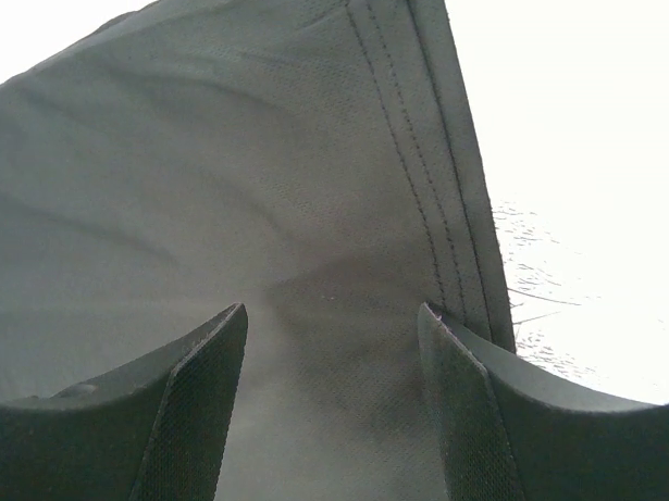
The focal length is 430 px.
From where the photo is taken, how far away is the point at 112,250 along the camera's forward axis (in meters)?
0.193

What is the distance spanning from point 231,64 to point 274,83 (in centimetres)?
1.7

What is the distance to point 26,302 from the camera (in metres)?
0.221

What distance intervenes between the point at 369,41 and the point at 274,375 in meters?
0.131

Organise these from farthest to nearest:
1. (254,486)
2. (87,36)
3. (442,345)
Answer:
1. (254,486)
2. (87,36)
3. (442,345)

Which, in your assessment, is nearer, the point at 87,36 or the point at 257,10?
the point at 257,10

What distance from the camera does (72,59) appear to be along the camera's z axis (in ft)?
0.549

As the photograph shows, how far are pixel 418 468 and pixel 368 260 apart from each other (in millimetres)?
86

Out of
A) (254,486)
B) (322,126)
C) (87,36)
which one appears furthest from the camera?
(254,486)

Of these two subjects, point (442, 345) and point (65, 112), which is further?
point (65, 112)

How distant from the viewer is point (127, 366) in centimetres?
9.1

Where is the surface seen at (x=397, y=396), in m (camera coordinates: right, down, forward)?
(0.024, 0.056, 0.162)

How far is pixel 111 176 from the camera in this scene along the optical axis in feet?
0.596

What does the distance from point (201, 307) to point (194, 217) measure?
0.129 ft

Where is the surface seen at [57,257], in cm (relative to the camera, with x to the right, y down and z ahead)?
(-13.5, 0.3, 20.7)

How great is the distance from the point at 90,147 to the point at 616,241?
0.656 feet

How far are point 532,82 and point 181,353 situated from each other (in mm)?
119

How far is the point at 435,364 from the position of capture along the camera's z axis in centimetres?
12.8

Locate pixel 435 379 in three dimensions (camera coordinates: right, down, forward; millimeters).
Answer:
(31, 39, 128)

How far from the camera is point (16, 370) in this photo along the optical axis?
0.782 feet

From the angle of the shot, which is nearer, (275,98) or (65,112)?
(275,98)

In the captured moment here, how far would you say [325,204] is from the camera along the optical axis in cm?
14.8

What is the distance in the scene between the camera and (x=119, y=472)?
65mm
